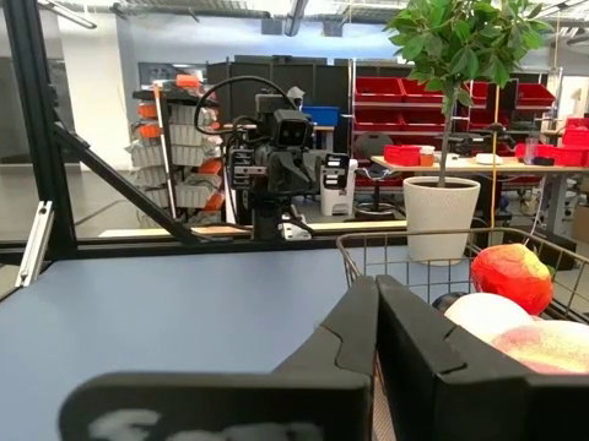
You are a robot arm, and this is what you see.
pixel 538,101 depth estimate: 341.2cm.
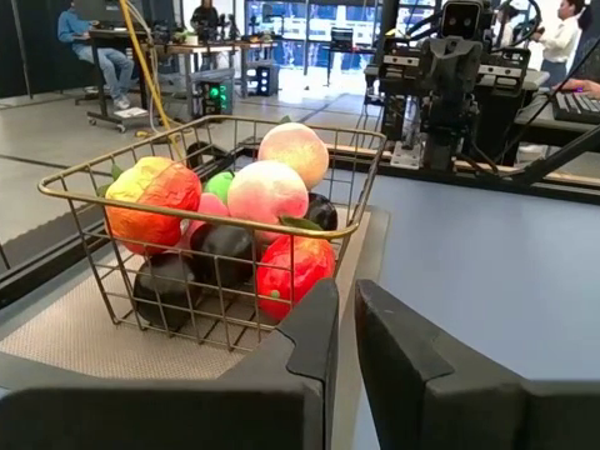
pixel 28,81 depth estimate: 487.7cm.
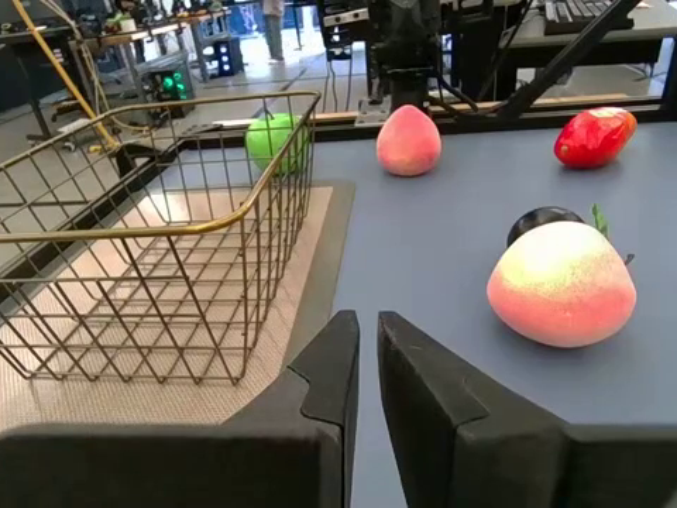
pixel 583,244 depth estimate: 27.0cm.
